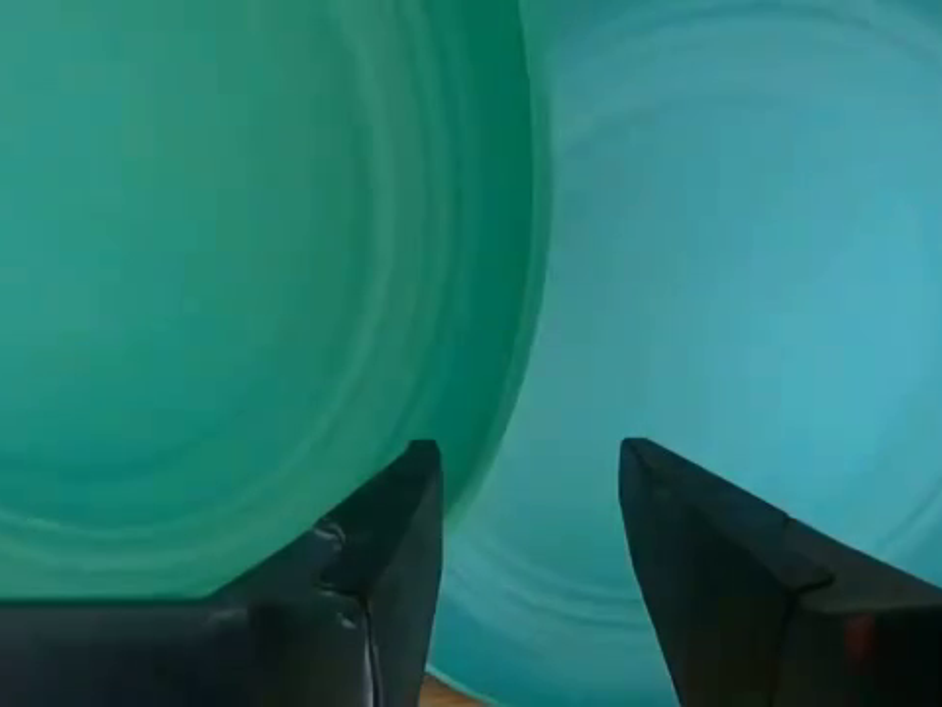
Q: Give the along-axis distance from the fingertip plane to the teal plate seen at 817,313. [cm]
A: Approximately 10.4 centimetres.
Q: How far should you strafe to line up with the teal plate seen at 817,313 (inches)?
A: Right 4.0 inches.
